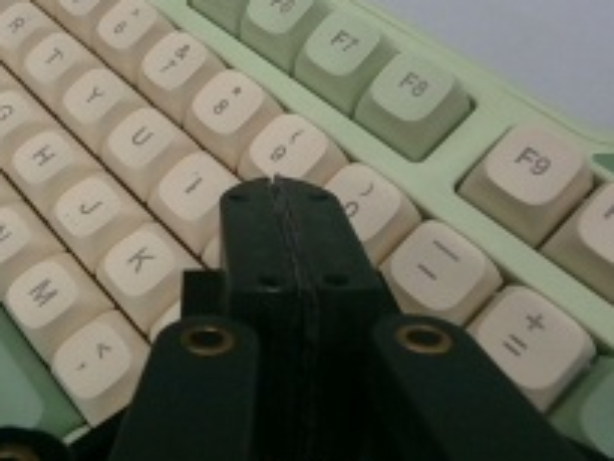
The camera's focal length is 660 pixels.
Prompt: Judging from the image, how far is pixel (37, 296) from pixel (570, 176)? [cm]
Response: around 10.4 cm

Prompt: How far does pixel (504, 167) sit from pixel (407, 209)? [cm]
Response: around 1.9 cm

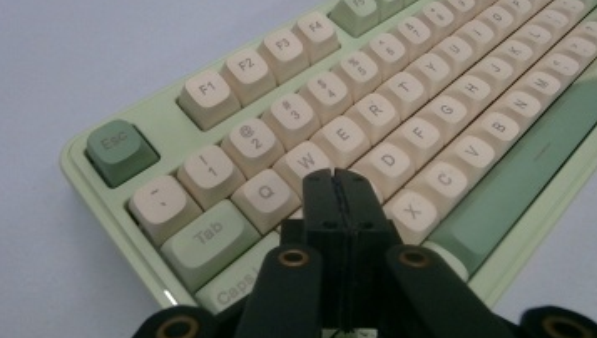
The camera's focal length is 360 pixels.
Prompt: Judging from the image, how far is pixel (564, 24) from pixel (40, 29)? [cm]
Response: around 28.2 cm

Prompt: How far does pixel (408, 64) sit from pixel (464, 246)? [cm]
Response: around 8.5 cm

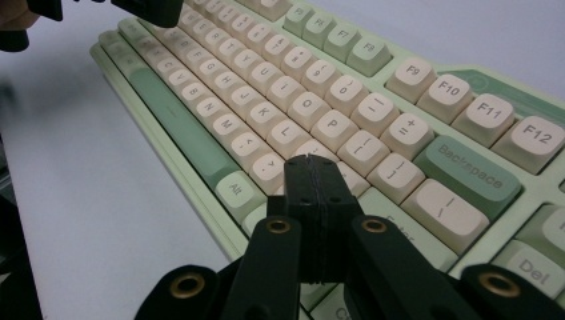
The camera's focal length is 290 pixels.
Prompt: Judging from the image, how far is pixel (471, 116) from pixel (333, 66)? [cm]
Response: around 7.0 cm

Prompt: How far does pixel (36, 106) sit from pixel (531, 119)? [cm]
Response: around 34.1 cm

